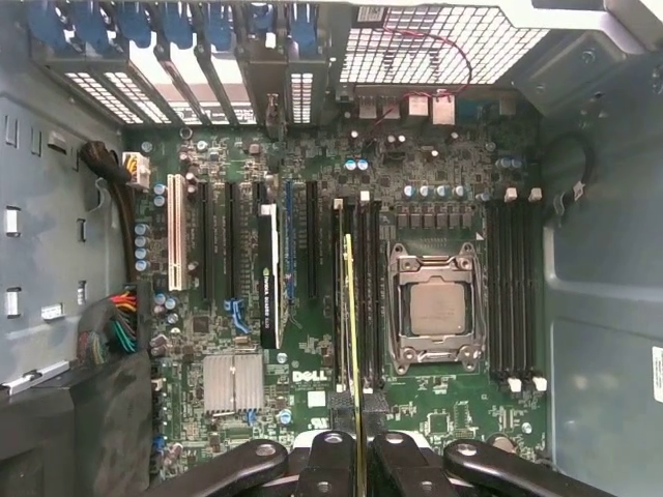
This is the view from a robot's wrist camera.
Of the spot at <584, 222> and the spot at <479, 467>, the one nearer the lens is the spot at <479, 467>.
The range from the camera to the spot at <655, 311> is 228mm.
Between the spot at <105, 451> and the spot at <255, 269>, the more distant from the lens is the spot at <255, 269>.
Between the spot at <584, 222> and the spot at <31, 342>, the distance is 347mm.
When the spot at <625, 243> and the spot at <31, 342> are compared by camera distance, the farther is the spot at <625, 243>.
The spot at <479, 467> and the spot at <625, 243> are 220mm apart.
